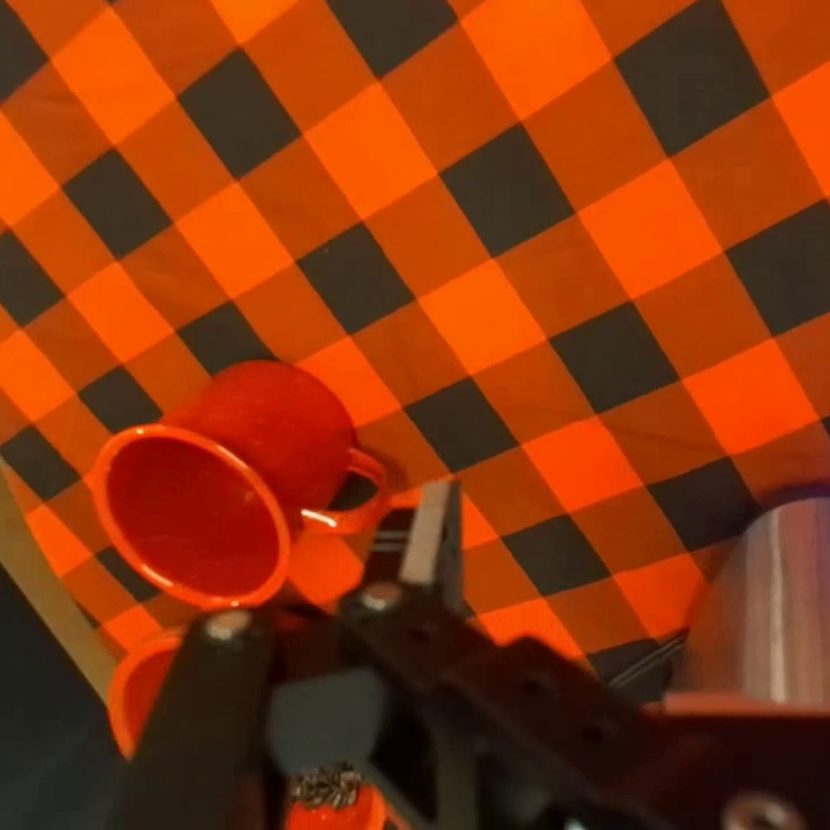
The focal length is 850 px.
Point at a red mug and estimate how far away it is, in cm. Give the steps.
Pixel: (214, 482)
Opposite edges: (126, 559), (348, 417)
Span in the image = √((348 - 126)² + (559 - 417)²) = 264 px
Real span ≈ 11.5 cm
Distance = focal length · real span / span in the image = 850 · 11.5 / 264 = 37.0 cm
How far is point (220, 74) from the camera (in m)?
0.34
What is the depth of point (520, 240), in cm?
33.5
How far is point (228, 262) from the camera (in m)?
0.38
